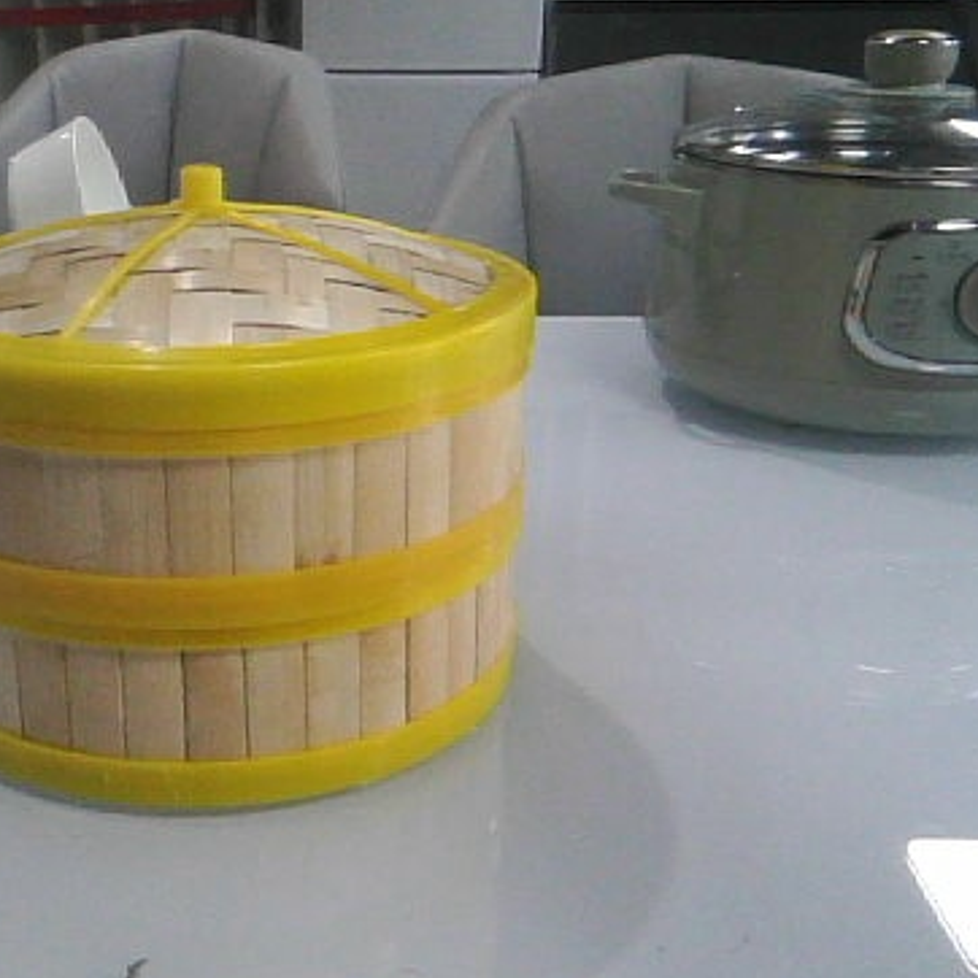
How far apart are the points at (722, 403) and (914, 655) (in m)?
0.250
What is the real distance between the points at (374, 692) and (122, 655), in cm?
7.7
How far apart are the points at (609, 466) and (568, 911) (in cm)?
36.0
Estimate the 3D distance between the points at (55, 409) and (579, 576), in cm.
27.6
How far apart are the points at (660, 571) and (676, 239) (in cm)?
24.1
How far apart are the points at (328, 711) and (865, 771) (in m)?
0.175
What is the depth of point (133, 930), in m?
0.357
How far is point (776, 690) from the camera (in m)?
0.473
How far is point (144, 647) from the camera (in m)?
0.382
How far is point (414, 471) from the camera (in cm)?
38.2
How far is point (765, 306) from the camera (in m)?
0.674
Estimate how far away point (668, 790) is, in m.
0.416
